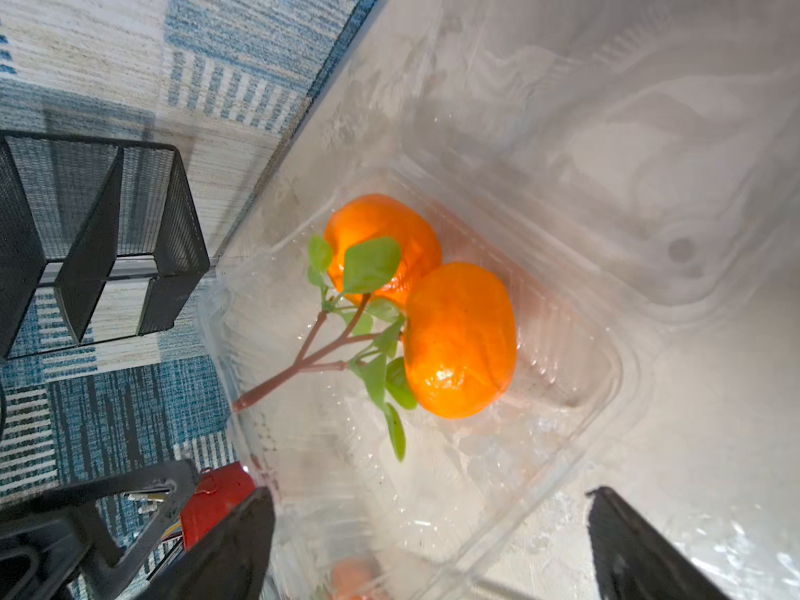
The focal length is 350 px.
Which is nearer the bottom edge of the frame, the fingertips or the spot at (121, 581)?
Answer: The spot at (121, 581)
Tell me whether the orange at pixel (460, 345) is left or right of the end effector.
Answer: Right
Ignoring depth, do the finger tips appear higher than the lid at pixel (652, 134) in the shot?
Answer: No
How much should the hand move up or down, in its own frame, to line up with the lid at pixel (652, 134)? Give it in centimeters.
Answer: Up: 8.4cm
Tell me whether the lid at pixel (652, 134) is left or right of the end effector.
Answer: Right
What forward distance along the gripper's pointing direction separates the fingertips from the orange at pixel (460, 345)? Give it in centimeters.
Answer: 5.7cm
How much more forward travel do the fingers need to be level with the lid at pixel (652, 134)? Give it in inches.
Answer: 3.2in
